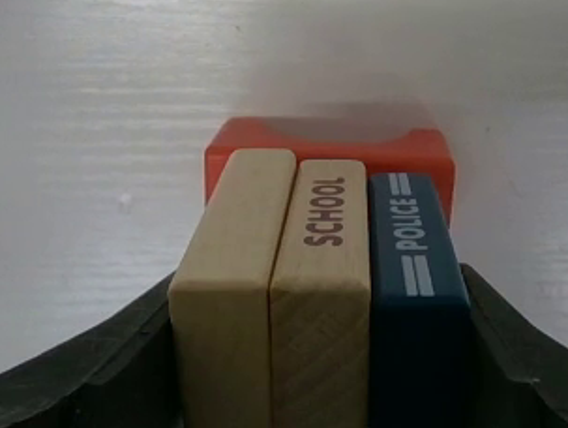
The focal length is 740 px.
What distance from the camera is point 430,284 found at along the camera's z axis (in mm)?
110

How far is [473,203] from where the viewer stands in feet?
0.666

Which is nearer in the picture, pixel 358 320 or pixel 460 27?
pixel 358 320

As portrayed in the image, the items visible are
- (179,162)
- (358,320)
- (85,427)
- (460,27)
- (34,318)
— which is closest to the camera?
(85,427)

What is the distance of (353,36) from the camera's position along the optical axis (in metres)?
0.190

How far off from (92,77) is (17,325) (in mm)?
81

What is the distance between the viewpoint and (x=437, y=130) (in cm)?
19.5

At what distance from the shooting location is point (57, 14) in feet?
0.640

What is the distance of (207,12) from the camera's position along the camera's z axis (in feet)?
0.627

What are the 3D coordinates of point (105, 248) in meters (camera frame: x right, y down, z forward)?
(-0.051, 0.010, 0.219)

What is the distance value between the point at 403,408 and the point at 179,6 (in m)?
0.123

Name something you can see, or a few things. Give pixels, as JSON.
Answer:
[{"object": "orange-red block", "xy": [330, 145]}]

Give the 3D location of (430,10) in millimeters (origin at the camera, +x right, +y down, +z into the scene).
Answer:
(38, -52, 185)

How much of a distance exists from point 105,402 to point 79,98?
5.23 inches

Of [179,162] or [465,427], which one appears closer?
[465,427]

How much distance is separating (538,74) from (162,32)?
0.327 feet

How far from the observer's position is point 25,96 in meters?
0.204

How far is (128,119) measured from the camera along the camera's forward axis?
20.4 centimetres
